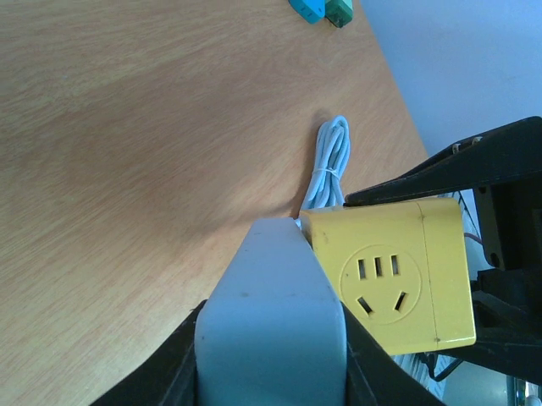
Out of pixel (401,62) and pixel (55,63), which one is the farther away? pixel (401,62)
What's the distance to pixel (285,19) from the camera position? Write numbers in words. four hundred one millimetres
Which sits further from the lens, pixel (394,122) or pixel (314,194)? pixel (394,122)
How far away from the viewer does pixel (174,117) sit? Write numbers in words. two hundred sixty-six millimetres
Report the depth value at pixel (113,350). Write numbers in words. two hundred two millimetres
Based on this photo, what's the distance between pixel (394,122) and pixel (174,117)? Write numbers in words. four hundred twenty-one millimetres
